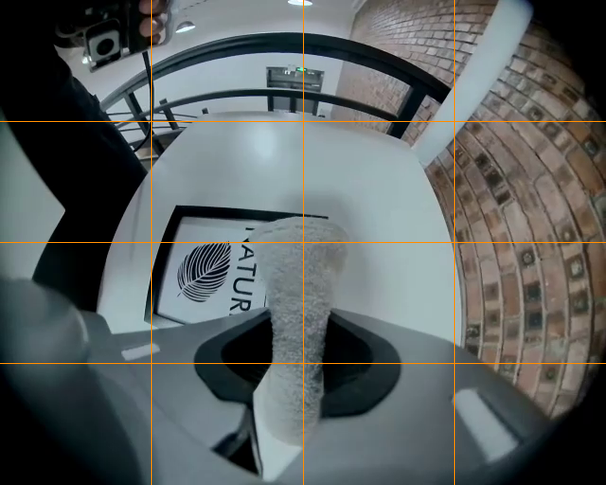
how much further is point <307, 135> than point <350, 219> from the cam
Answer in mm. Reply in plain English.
The range offset of point <307, 135> beyond point <350, 219> is 72 millimetres.

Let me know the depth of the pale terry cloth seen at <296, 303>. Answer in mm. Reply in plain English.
The pale terry cloth seen at <296, 303> sits 84 millimetres from the camera.

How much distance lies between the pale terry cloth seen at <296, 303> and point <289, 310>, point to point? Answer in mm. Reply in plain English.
The real-world distance between the pale terry cloth seen at <296, 303> and point <289, 310> is approximately 6 millimetres.

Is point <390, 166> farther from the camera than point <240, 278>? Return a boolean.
True

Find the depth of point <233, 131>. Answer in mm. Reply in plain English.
The distance from the camera to point <233, 131> is 241 millimetres.

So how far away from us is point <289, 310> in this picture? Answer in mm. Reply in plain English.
The photo places point <289, 310> at a depth of 83 millimetres.

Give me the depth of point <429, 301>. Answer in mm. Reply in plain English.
Relative to the camera, point <429, 301> sits at a depth of 152 millimetres.

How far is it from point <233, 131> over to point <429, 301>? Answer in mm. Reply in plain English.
The segment joining point <233, 131> and point <429, 301> has a length of 460 millimetres.

